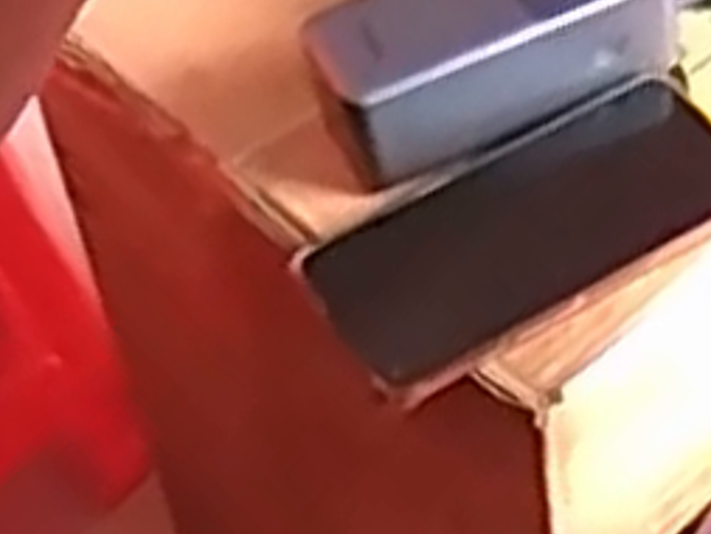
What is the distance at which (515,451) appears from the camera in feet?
2.40

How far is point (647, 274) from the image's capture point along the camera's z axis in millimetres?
677

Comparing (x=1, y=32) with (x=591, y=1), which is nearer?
(x=1, y=32)

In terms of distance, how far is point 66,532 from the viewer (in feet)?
3.94

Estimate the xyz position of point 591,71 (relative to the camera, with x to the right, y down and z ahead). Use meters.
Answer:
(0.086, -0.071, 0.720)

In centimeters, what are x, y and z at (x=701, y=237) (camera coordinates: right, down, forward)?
(12.0, -1.0, 68.2)

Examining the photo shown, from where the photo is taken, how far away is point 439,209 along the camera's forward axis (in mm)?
718

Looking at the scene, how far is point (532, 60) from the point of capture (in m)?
0.71

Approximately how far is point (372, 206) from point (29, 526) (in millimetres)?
538

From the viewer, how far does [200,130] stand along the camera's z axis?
0.75 meters

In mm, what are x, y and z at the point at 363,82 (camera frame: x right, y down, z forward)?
(3, -65, 698)

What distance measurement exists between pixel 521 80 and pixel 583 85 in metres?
0.03

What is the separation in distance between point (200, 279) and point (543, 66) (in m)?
0.22

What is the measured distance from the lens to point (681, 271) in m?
0.68

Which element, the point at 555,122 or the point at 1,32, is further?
the point at 555,122

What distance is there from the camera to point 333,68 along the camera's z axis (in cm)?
70.2

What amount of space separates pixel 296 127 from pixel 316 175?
0.99 inches

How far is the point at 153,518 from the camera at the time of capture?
3.997ft

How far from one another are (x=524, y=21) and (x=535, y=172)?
6.1 cm

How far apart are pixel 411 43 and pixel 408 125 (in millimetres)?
29
